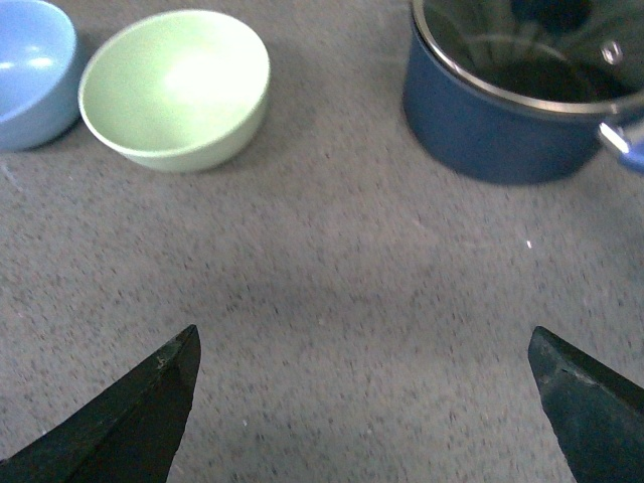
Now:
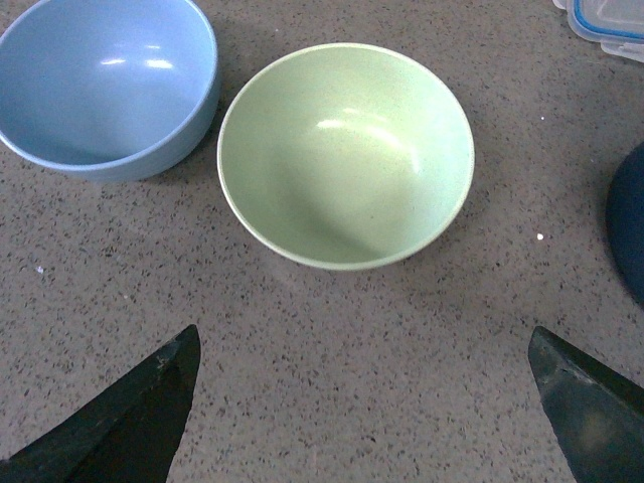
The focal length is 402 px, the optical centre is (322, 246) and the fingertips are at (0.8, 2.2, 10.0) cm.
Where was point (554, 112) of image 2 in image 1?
[361, 45]
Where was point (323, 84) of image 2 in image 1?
[161, 47]
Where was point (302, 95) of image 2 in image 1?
[147, 57]
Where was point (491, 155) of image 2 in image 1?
[315, 83]
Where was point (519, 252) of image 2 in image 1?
[343, 144]
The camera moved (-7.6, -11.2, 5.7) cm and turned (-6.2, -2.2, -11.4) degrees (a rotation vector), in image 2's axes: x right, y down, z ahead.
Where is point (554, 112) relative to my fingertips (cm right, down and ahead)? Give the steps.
In image 1: (361, 45)
Lens distortion: small
Without the rotation = (361, 45) rotated by (6.2, 2.2, 11.4) degrees = (426, 0)
Disparity in x = 426 - 554 = -128 px
Pixels from centre = 426 - 322 = 104 px
Depth = (focal length * move right - pixels from centre * move ahead) / disparity = (402 * (-7.6) - 104 * 5.7) / (-128) = (-3055.2 - 592.8) / (-128) = -3648 / (-128) = 28.5 cm
Right of the camera ~ 16.7 cm
Down from the camera ~ -9.6 cm
Offset = (right, down, depth) - fingertips = (16.7, -9.6, 28.5) - (0.8, 2.2, 10.0) = (15.9, -11.8, 18.5) cm
Between the fingers? no
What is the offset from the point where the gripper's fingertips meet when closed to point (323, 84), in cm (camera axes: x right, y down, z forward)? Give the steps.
In image 1: (161, 47)
Lens distortion: small
Without the rotation = (161, 47) rotated by (6.2, 2.2, 11.4) degrees = (217, -36)
Disparity in y = -36 - 84 = -120 px
Pixels from centre = -36 - 246 = -282 px
Depth = (focal length * move down - pixels from centre * move ahead) / disparity = (402 * (-11.2) - (-282) * 5.7) / (-120) = (-4502.4 - (-1607.4)) / (-120) = -2895 / (-120) = 24.1 cm
Right of the camera = (x - centre x) * depth / focal length = (323 - 322) * 24.1 / 402 = 0.1 cm
Down from the camera = (y - centre y) * depth / focal length = (84 - 246) * 24.1 / 402 = -9.7 cm
Offset = (right, down, depth) - fingertips = (0.1, -9.7, 24.1) - (0.8, 2.2, 10.0) = (-0.7, -11.9, 14.1) cm
Between the fingers? no
